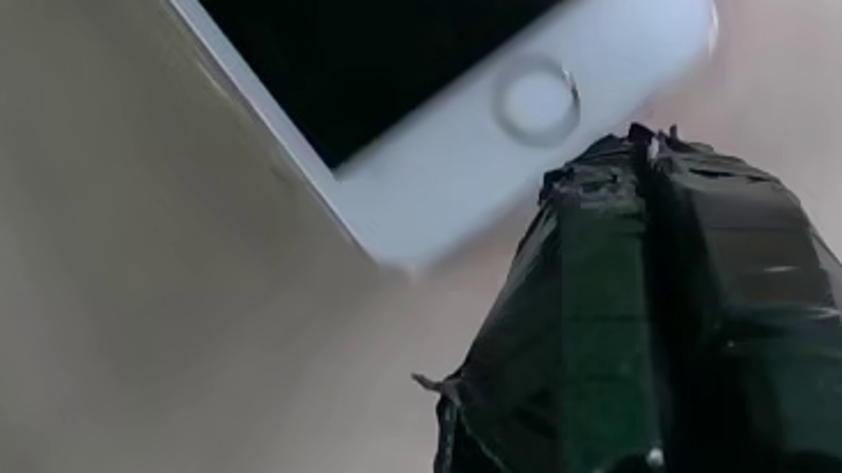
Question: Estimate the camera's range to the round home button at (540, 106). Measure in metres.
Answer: ~0.112 m.

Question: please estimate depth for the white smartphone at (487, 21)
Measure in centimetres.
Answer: ~11.5 cm.

